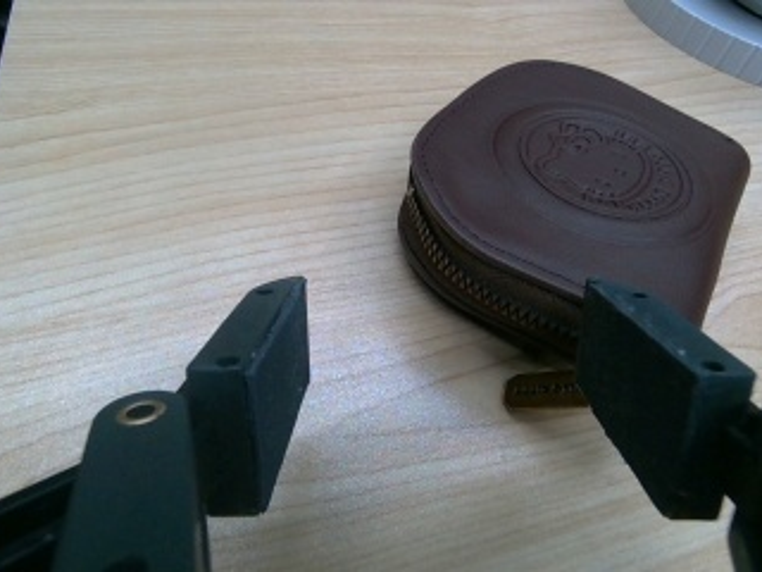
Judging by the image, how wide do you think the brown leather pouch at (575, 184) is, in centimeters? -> Something like 8.3 cm.
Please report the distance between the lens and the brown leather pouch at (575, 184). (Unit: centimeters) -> Close to 13.8 cm.
